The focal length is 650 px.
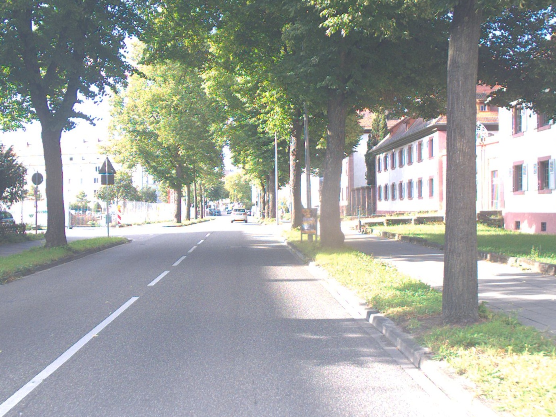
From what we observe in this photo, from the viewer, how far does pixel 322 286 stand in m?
12.4

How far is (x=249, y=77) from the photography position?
1232 inches

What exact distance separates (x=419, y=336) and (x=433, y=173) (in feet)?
149

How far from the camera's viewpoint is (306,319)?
29.2 feet

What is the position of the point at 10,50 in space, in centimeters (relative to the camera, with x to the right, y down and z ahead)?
(-773, -436, 1861)

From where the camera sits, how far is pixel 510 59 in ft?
58.5

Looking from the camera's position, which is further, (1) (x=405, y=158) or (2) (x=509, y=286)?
(1) (x=405, y=158)

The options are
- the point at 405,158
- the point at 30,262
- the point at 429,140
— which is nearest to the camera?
the point at 30,262

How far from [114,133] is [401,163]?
26793 millimetres

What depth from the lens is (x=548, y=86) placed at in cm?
1601

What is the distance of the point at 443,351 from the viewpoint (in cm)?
637

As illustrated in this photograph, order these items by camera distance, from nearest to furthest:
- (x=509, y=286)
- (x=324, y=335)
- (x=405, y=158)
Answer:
(x=324, y=335)
(x=509, y=286)
(x=405, y=158)

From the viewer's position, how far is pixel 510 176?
36.5 m

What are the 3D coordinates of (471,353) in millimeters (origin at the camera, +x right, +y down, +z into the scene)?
(1801, 1293, 6162)

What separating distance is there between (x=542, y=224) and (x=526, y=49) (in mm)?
17819

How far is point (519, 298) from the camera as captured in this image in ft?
32.1

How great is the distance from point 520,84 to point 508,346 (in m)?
12.7

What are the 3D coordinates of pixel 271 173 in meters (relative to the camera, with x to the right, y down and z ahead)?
(-0.55, -2.83, 54.83)

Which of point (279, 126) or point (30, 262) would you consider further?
point (279, 126)

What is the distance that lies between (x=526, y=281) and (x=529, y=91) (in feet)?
26.4

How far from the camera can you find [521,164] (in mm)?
35590

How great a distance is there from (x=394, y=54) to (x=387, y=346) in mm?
14770

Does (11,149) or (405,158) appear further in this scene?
(405,158)
